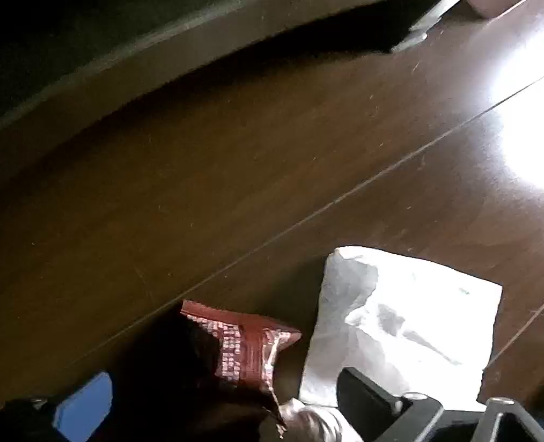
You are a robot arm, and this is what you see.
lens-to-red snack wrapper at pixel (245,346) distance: 16.3 cm
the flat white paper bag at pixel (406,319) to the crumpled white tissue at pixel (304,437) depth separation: 3.7 cm
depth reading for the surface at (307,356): 19.9 cm
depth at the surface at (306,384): 19.5 cm
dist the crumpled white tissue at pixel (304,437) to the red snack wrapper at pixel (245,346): 5.4 cm
